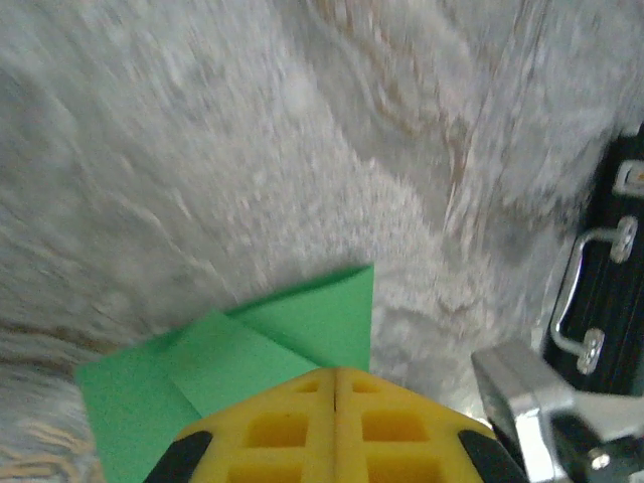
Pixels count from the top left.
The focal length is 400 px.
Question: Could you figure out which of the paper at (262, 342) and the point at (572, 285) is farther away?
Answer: point at (572, 285)

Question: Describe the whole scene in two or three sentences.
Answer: A marbled grey surface with brownish veins fills most of the view, and a folded green sheet that looks like paper lies on it near the bottom. Yellow gripper fingers reach in from the bottom edge, over part of the green sheet. On the right there is a black object with a shiny bent metal piece, and a silver metal part next to it.

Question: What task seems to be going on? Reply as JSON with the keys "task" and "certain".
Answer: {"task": "handling or folding a green sheet that looks like paper", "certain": false}

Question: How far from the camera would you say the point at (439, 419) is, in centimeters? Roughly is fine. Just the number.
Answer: 7

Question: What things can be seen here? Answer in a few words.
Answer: Marbled surface, folded green sheet, yellow gripper fingers, black object with metal fittings, silver metal part

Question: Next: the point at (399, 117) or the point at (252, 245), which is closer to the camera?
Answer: point at (252, 245)

